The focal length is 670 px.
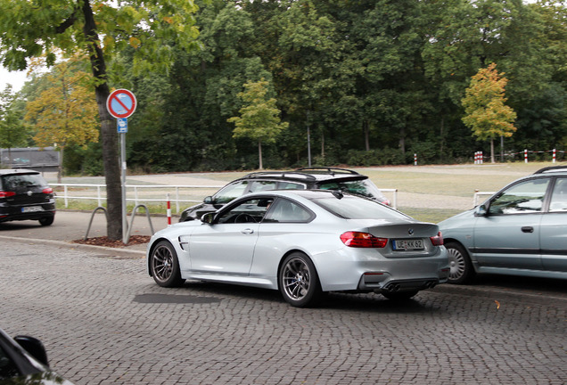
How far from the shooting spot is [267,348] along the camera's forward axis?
617cm

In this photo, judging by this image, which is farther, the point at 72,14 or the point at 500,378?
the point at 72,14

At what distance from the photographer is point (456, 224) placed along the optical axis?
9.82m

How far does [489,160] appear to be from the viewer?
6153 centimetres

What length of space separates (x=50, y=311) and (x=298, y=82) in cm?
5938

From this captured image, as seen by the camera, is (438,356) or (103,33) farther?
(103,33)

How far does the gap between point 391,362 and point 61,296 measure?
17.4ft

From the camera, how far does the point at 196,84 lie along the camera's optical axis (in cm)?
6394

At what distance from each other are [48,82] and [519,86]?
1583 inches

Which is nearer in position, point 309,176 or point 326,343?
point 326,343

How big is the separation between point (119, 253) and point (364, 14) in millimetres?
54961

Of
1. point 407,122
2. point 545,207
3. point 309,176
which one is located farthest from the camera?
point 407,122

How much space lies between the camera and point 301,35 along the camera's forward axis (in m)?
62.4

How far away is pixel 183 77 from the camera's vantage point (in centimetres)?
6469

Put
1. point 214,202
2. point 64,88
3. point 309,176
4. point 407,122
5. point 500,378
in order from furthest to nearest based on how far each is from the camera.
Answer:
point 407,122 > point 64,88 > point 214,202 > point 309,176 > point 500,378

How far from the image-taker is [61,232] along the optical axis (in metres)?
18.5

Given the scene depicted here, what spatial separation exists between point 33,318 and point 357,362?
401 cm

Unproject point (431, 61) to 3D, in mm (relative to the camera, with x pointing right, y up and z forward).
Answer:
(13811, 12225, 62406)

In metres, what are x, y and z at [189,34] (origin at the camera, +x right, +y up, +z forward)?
(-2.22, 3.74, 15.74)

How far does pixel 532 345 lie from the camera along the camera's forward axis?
20.5 ft

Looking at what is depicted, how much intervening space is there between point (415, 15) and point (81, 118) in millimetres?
36273

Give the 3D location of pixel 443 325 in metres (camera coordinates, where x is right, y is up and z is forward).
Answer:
(1.72, -1.43, 7.15)

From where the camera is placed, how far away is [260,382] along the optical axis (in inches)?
200
